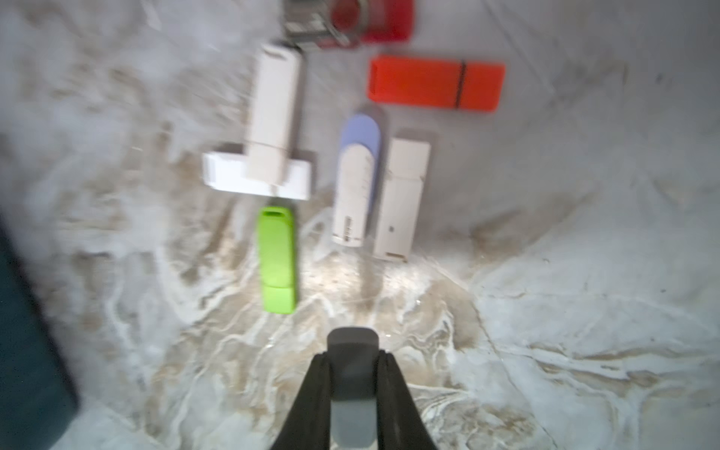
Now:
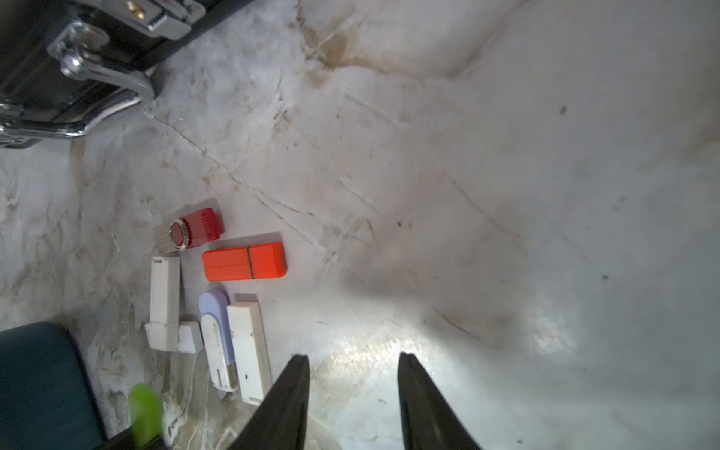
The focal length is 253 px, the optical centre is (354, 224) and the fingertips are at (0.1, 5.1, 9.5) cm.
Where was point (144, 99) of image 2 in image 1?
out of view
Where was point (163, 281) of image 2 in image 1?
[282, 88]
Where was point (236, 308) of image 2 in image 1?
[409, 143]
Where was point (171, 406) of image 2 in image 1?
[216, 271]
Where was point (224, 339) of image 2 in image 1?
[371, 180]
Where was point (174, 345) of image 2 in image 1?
[277, 183]
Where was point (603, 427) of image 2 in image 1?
out of view
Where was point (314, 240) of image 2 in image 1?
[544, 77]
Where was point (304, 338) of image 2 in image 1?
[479, 193]
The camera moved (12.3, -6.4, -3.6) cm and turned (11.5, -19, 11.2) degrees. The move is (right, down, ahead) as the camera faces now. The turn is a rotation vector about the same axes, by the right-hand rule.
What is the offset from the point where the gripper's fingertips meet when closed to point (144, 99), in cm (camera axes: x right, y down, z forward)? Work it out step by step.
Same point in image 1: out of view, so can't triangulate
Estimated depth: about 14.8 cm
Right of the camera: about -12.4 cm
Down from the camera: about -6.9 cm
From the fingertips = (right, down, depth) - fingertips = (-12.4, -6.9, 14.8) - (0.1, 5.1, 9.5) = (-12.5, -12.0, 5.3) cm
Between the fingers? no
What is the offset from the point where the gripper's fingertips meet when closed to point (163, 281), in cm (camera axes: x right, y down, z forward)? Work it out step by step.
Same point in image 1: (282, 88)
Lens distortion: small
With the camera's turn undone = (282, 88) rotated by (-11.5, 19, -11.2) degrees = (352, 159)
Disparity in x = 352 - 163 = 189 px
Pixels from centre = 352 - 354 = -2 px
Depth = (focal length * move right - pixels from centre * move ahead) / disparity = (253 * 12.3 - (-2) * (-3.6)) / 189 = (3111.9 - 7.2) / 189 = 3104.7 / 189 = 16.4 cm
Right of the camera: about -12.5 cm
Down from the camera: about 3.5 cm
From the fingertips = (right, down, depth) - fingertips = (-12.5, 3.5, 16.4) - (0.1, 5.1, 9.5) = (-12.6, -1.6, 6.9) cm
Between the fingers? no
